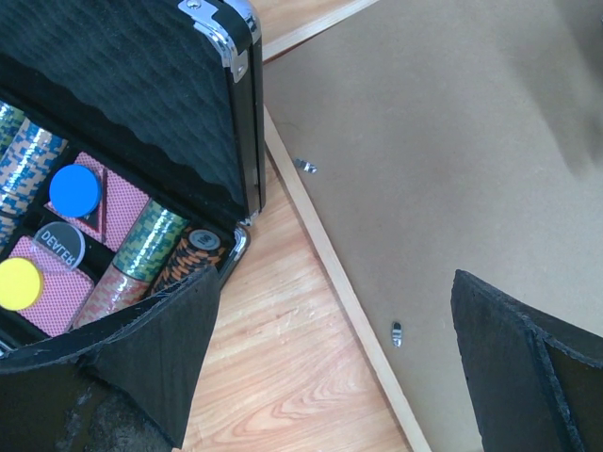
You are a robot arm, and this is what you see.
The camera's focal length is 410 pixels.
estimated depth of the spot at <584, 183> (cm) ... 34.8
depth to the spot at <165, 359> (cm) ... 10.5
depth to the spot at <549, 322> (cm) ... 9.2
